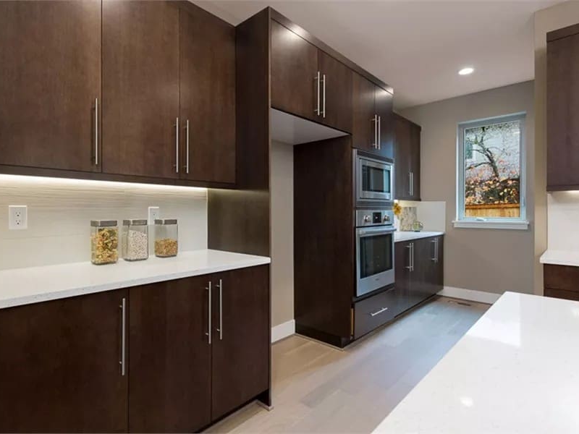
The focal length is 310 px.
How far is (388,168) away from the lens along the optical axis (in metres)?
3.12

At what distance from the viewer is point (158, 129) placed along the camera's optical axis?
1.74 metres

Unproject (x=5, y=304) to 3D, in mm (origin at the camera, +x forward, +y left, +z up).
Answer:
(1053, 957, -294)

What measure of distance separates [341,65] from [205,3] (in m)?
1.13

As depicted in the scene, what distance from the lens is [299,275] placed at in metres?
3.03

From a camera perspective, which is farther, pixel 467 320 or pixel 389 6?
pixel 467 320

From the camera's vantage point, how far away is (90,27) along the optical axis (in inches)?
58.1

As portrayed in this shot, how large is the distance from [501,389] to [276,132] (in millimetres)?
2279

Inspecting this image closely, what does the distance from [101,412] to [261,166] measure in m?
1.43

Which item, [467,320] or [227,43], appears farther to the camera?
[467,320]

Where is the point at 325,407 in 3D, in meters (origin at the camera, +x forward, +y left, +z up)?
(1.95, -0.22, -1.18)

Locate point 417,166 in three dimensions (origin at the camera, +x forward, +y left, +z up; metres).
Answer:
(4.56, -1.85, 0.74)

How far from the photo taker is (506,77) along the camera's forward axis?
3.69 m

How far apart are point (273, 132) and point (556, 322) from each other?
210 centimetres

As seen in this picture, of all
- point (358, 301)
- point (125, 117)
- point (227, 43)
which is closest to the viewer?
point (125, 117)

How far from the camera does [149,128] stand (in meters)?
1.70

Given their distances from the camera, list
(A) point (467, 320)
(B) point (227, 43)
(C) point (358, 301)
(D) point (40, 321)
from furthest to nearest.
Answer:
(A) point (467, 320), (C) point (358, 301), (B) point (227, 43), (D) point (40, 321)

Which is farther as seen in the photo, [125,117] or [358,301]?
[358,301]

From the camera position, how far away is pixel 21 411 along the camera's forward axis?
1101mm

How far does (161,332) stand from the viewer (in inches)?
57.6

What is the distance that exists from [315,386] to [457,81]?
3.71 m

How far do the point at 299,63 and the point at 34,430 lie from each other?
231 centimetres

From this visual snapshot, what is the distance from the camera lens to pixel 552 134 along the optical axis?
2246 mm
